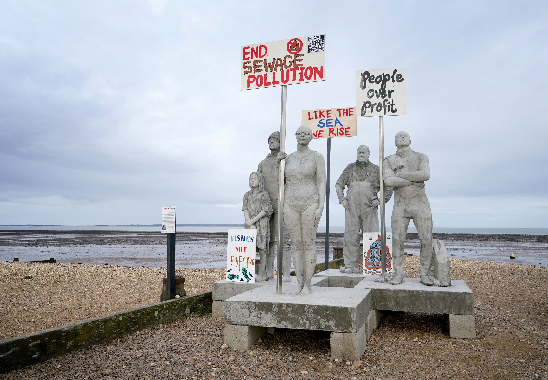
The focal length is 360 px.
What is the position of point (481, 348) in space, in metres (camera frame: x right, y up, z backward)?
(2.55, -1.95, -4.46)

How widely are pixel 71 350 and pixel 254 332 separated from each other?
82.2 inches

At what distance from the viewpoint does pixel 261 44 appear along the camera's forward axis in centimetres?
542

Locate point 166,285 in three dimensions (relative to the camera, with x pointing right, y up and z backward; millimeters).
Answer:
(-1847, -1643, -6230)

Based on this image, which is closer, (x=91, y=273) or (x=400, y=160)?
(x=400, y=160)

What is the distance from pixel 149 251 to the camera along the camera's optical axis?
23438mm

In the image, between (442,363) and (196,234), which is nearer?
(442,363)

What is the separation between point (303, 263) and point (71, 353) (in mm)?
2924

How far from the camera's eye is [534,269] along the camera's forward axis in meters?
12.0

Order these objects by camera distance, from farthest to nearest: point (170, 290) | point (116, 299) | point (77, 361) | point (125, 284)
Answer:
1. point (125, 284)
2. point (116, 299)
3. point (170, 290)
4. point (77, 361)

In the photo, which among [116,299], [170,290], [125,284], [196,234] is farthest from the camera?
[196,234]

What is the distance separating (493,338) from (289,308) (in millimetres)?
2881

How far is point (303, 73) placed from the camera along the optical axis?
17.0ft

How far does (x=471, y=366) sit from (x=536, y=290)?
20.0ft

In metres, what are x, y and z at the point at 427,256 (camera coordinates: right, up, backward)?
(2.36, -1.01, -5.57)

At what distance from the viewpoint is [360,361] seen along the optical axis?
13.1 ft

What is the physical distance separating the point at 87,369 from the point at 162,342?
41.4 inches

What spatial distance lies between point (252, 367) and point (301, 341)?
40.5 inches

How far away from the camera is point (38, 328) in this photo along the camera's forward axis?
5.33 meters

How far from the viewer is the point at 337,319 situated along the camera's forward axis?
4.01m

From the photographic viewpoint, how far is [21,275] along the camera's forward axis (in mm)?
9555

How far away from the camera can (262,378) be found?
3600mm

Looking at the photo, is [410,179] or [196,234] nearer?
[410,179]
